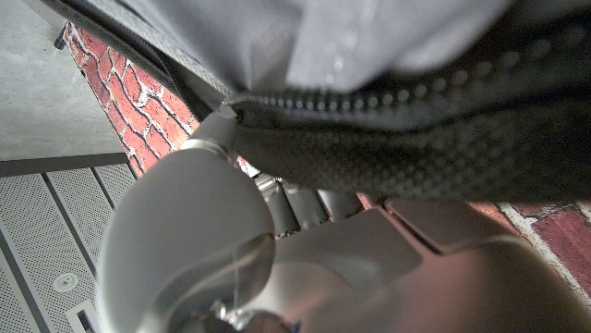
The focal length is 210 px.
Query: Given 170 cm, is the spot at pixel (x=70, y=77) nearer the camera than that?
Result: yes
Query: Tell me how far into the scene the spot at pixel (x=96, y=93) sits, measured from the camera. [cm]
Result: 65.1
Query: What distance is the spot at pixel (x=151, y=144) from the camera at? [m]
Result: 0.595
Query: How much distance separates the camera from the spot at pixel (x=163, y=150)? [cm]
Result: 58.5
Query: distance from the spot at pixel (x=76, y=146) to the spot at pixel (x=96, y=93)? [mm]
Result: 724
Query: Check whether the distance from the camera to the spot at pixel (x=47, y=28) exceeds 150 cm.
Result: no
